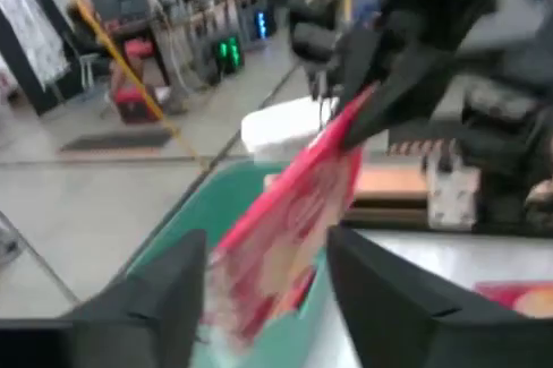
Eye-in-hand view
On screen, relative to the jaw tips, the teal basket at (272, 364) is lower.
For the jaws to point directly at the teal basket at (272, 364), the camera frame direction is down.
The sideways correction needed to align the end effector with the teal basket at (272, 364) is 0.020 m right.
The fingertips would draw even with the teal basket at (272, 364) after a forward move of 0.159 m.
